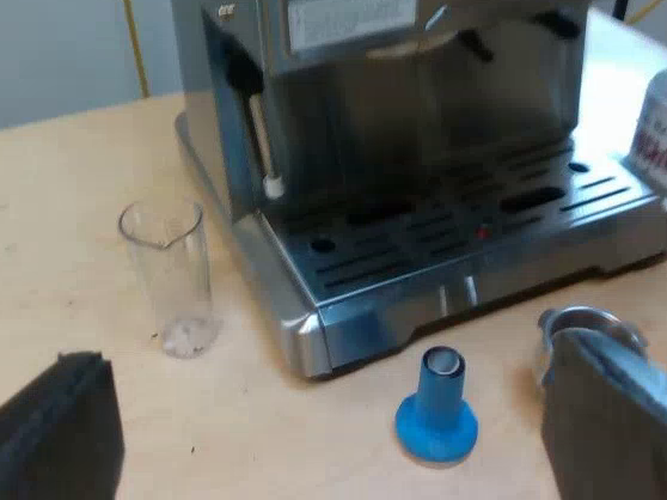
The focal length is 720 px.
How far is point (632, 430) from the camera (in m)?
0.092
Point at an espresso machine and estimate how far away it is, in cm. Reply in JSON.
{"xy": [402, 107], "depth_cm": 54.7}
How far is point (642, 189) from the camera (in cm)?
55.3
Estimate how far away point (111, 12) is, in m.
1.143
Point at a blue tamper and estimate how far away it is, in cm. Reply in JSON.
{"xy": [438, 403], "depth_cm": 42.1}
